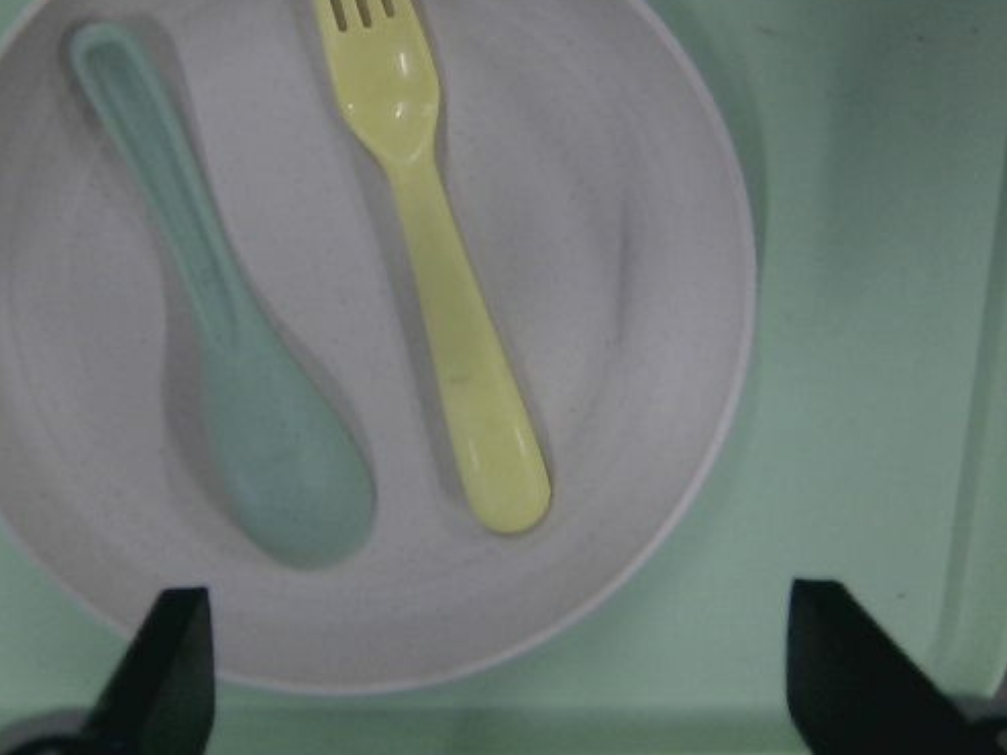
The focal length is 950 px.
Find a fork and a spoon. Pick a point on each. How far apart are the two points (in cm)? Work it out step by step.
Fork: at (372, 29), depth: about 23.2 cm
Spoon: at (290, 464), depth: about 25.3 cm
Gap across the image: about 11.3 cm
Depth gap = 25.3 - 23.2 = 2.1 cm
Total distance = sqrt(gap across the image^2 + depth gap^2) = sqrt(11.3^2 + 2.1^2) = 11.5 cm
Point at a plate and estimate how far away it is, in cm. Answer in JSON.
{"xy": [586, 152], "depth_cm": 24.5}
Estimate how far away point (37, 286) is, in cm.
24.3
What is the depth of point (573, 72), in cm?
24.0
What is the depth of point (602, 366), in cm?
25.7
